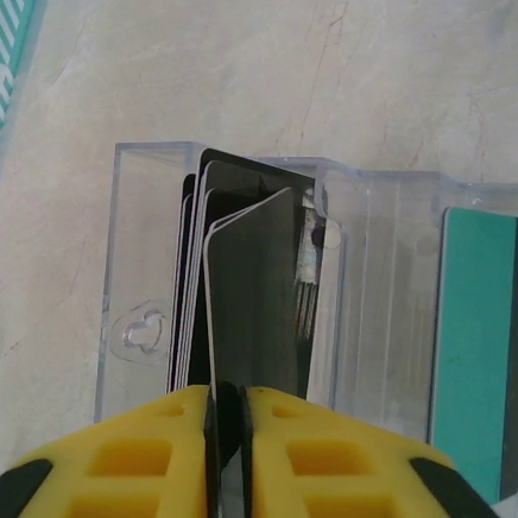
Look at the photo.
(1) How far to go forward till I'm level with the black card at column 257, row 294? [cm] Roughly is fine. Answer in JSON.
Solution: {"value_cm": 2}
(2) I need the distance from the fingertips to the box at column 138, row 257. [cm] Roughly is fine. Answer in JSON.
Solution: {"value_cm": 16}
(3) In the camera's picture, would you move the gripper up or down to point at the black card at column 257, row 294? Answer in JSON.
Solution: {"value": "up"}
